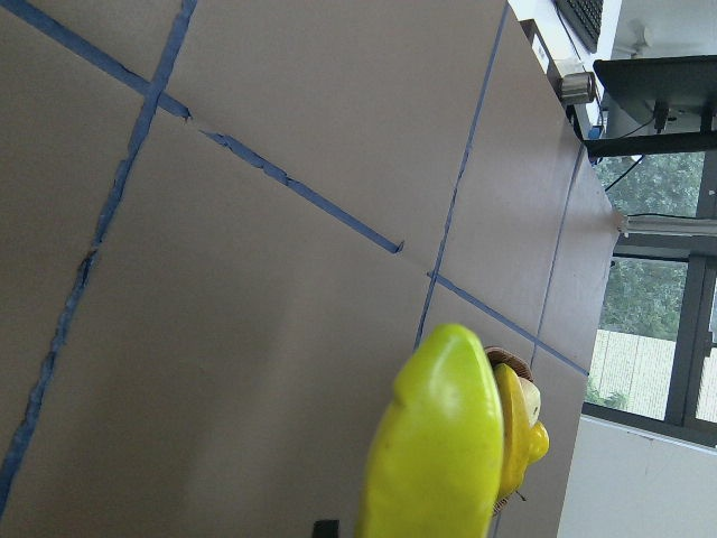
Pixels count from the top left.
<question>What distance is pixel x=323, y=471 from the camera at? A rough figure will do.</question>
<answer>51 cm or so.</answer>
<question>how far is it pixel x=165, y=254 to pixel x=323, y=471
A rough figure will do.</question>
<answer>Close to 28 cm.</answer>
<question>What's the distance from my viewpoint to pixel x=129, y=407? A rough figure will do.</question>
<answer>Its depth is about 35 cm.</answer>
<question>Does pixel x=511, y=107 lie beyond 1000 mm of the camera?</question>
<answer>nope</answer>
